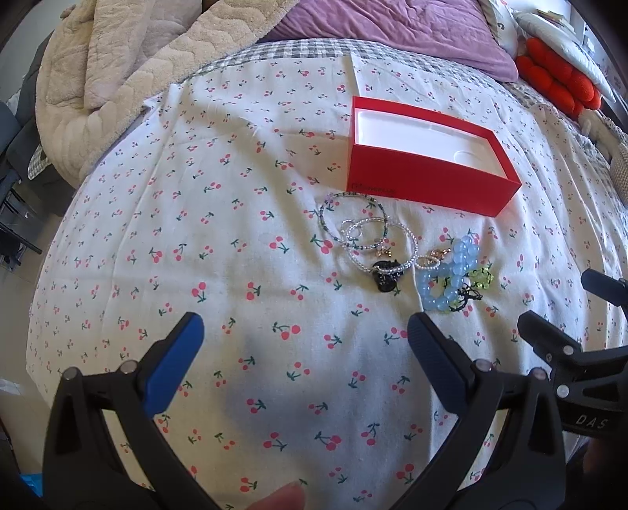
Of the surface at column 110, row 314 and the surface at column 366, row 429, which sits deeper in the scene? The surface at column 110, row 314.
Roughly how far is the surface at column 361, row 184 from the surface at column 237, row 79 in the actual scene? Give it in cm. 29.0 centimetres.
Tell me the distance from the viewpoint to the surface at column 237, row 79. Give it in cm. 31.3 centimetres.
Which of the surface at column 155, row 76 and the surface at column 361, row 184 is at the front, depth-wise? The surface at column 361, row 184.
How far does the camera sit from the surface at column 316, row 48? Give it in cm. 34.1 centimetres.
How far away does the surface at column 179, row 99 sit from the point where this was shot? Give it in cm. 32.8 centimetres.
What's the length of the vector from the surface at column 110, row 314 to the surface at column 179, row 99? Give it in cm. 36.5 centimetres.
